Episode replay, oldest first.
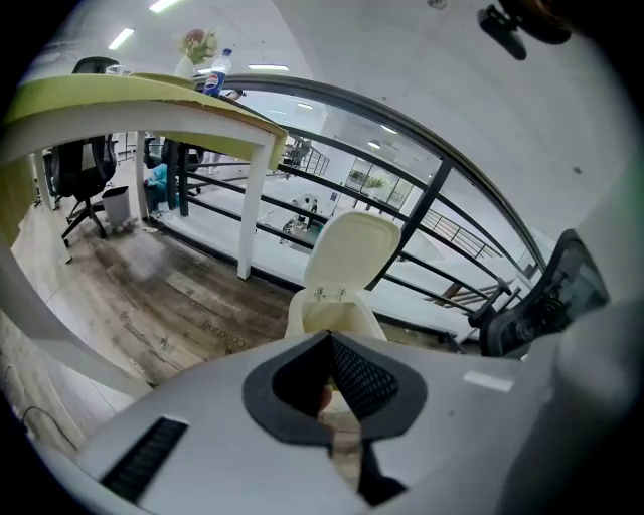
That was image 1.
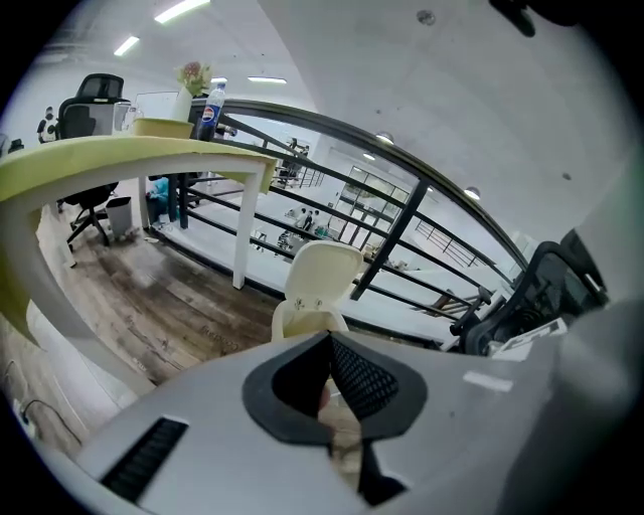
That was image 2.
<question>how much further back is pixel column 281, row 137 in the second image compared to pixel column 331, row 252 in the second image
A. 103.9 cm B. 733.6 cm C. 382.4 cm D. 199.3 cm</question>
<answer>C. 382.4 cm</answer>
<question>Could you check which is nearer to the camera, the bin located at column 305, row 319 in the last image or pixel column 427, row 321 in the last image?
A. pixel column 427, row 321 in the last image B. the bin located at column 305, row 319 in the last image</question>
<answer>B. the bin located at column 305, row 319 in the last image</answer>
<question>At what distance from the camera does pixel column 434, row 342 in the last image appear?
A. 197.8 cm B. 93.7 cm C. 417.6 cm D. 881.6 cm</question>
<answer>B. 93.7 cm</answer>
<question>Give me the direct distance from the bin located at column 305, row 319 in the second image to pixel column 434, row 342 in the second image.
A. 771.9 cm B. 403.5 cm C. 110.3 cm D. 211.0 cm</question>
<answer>C. 110.3 cm</answer>
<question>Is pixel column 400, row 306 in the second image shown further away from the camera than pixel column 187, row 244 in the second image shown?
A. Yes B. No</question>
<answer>A. Yes</answer>
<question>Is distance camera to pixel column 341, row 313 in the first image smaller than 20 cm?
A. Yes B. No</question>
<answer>B. No</answer>
